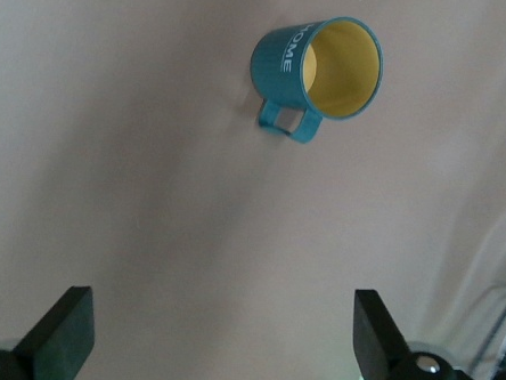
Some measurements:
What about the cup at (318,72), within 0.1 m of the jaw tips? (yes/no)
No.
